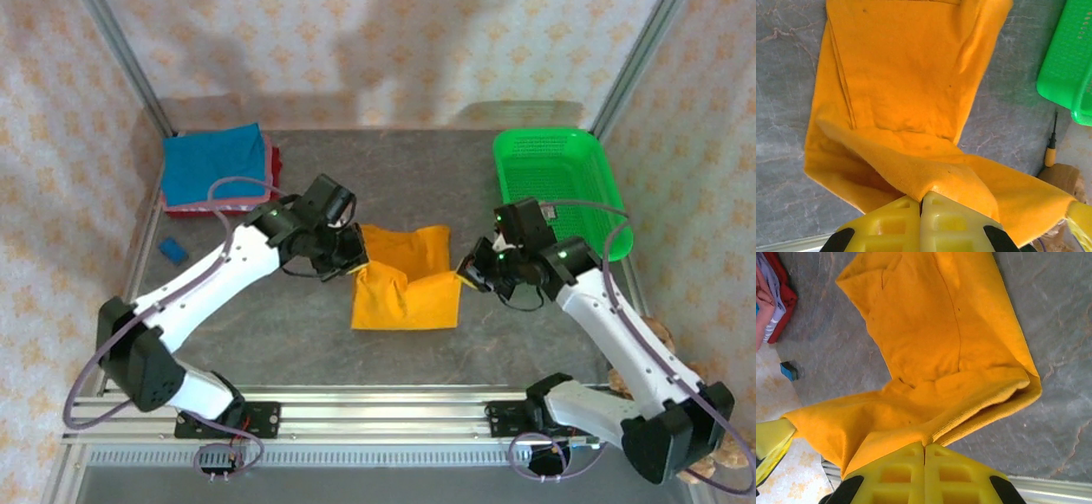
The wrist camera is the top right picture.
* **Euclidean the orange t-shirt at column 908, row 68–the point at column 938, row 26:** 6.2 centimetres
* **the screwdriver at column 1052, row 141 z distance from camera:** 51.3 centimetres
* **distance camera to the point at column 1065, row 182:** 49.3 centimetres
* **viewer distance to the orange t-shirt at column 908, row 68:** 25.0 centimetres
